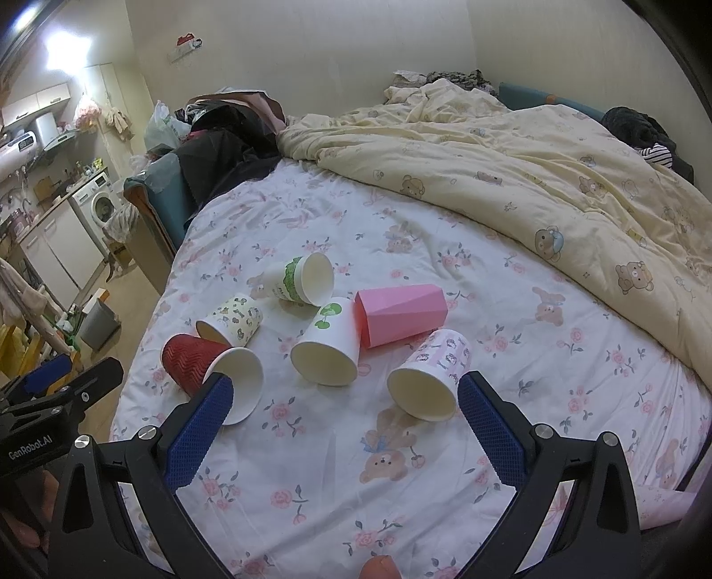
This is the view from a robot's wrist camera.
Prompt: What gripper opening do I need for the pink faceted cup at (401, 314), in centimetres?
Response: ~5.9 centimetres

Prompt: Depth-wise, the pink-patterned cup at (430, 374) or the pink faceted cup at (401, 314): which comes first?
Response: the pink-patterned cup

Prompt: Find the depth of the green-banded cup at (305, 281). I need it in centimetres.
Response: ~34.5 centimetres

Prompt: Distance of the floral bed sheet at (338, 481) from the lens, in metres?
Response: ~0.212 metres

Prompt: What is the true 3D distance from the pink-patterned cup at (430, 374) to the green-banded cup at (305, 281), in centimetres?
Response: ~19.9 centimetres

